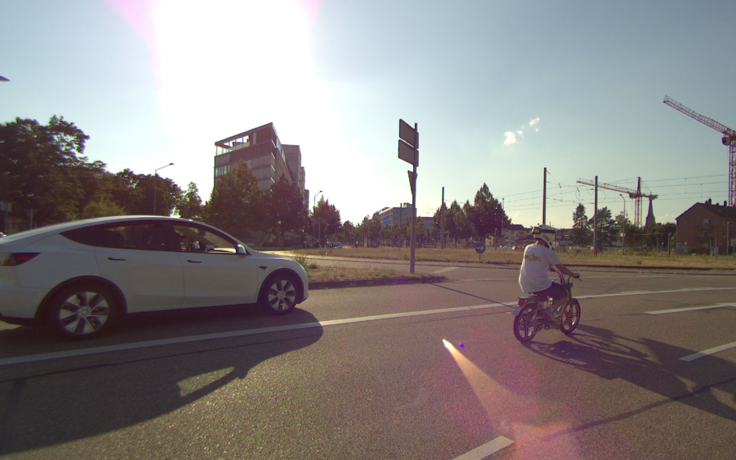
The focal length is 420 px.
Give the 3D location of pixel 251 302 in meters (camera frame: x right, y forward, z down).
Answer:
(-1.96, 7.11, 1.17)

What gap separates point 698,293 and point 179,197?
57.6 m

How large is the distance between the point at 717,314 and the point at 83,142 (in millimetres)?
65106

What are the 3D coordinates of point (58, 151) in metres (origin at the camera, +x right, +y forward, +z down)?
(-36.12, 50.28, -8.83)

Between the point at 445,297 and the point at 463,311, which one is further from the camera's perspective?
the point at 445,297

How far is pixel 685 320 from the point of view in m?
7.52

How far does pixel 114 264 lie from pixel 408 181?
9.98 meters

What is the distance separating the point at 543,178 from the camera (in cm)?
4223

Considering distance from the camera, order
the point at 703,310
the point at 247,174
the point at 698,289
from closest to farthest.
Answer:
the point at 703,310 → the point at 698,289 → the point at 247,174

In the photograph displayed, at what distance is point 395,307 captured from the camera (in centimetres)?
842

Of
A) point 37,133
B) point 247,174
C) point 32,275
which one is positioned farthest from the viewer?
point 247,174

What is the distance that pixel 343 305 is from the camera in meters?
8.17

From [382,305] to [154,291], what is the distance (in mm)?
4087

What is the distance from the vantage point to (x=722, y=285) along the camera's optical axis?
1298cm

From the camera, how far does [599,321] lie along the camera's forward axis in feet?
24.1

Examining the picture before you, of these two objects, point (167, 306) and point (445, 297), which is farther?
point (445, 297)

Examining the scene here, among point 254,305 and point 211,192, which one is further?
point 211,192

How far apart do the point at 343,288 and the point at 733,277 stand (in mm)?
15461

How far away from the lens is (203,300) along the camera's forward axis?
21.6 ft

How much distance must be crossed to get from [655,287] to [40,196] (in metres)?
63.9

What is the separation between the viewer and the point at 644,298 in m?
10.1

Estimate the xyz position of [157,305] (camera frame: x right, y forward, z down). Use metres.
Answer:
(-3.04, 6.14, 1.05)

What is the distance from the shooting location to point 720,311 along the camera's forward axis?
8.46 m
